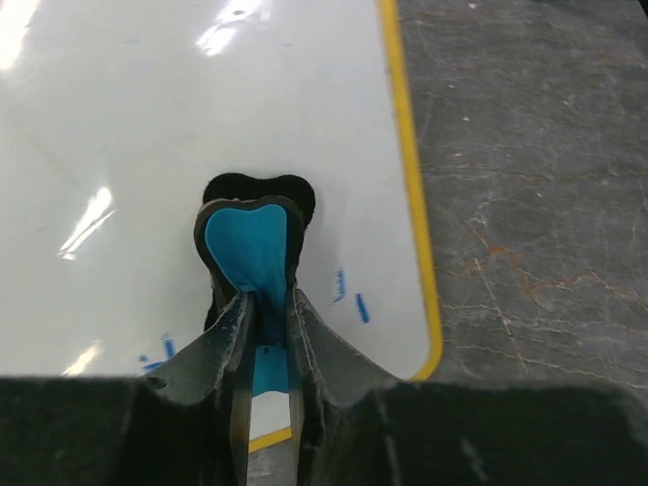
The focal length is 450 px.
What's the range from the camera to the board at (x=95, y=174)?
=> 14.0 centimetres
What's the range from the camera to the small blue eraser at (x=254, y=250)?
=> 13.7 centimetres
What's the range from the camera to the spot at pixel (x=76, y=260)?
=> 14.7 centimetres
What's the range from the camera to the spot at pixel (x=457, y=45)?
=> 31.4 centimetres
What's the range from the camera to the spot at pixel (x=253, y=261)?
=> 13.7 centimetres
